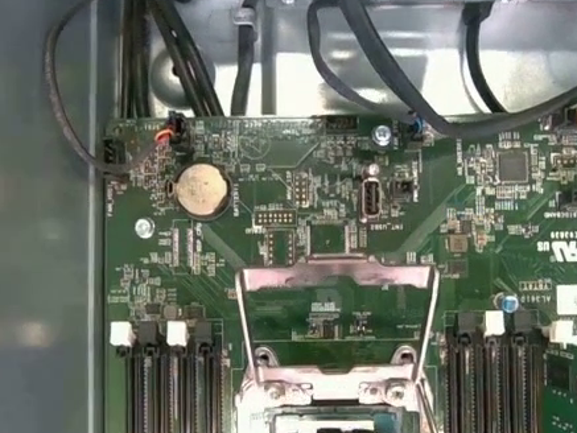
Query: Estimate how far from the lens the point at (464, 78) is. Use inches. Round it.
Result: 9 in
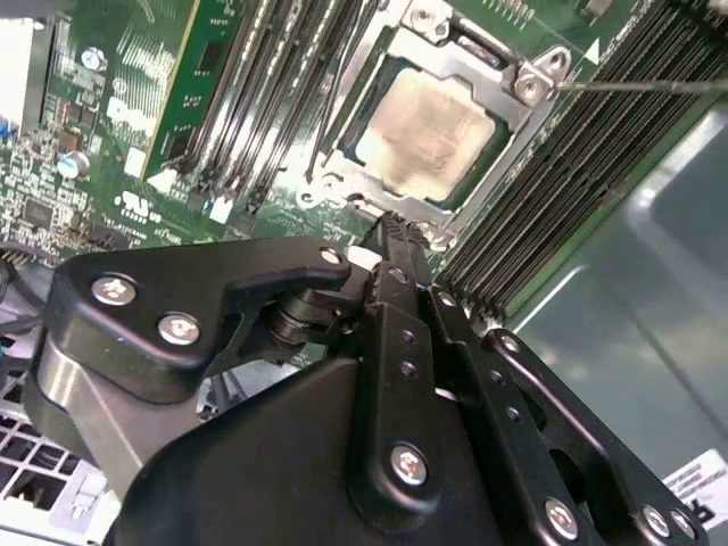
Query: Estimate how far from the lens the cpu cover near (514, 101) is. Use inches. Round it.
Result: 6 in
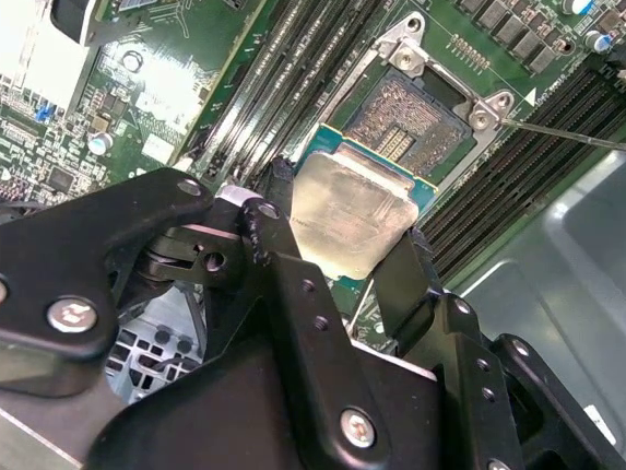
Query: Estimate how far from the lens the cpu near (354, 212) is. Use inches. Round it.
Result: 6 in
